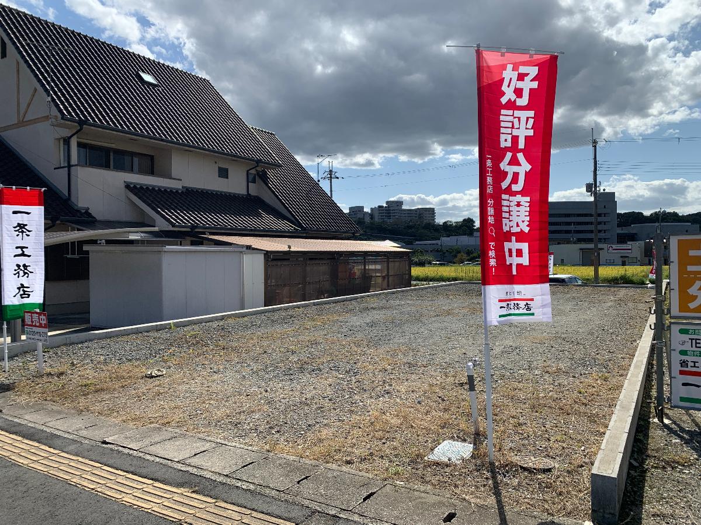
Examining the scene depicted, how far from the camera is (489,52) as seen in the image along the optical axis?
4.67 meters

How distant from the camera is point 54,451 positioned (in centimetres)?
508

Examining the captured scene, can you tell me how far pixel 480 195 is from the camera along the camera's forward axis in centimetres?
465

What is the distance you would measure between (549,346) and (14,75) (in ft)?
60.3

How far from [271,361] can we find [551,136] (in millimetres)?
6130

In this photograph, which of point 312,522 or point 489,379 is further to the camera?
point 489,379

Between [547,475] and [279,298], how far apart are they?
13732 mm

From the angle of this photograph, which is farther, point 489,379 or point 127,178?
point 127,178

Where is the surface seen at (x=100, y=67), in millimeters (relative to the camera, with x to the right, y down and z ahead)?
(-9474, -7396, 19078)

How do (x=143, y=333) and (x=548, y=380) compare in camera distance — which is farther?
(x=143, y=333)

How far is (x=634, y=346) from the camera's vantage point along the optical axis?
394 inches

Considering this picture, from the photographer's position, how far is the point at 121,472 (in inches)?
180

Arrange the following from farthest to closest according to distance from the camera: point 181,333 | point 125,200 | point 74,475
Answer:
point 125,200, point 181,333, point 74,475

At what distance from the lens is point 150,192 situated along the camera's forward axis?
695 inches

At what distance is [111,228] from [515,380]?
42.9ft

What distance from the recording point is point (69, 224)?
49.3 feet

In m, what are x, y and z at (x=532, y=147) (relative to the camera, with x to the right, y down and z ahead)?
(1.69, -1.07, 4.68)

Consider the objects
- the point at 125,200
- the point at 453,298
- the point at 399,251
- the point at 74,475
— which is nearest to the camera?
the point at 74,475

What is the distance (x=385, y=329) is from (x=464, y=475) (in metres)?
8.20

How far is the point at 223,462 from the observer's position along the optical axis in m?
4.72

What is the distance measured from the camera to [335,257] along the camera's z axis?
66.7 ft

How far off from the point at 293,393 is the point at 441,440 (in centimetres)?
250

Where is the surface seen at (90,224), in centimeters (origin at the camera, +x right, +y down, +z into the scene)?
(-801, -118, 1555)
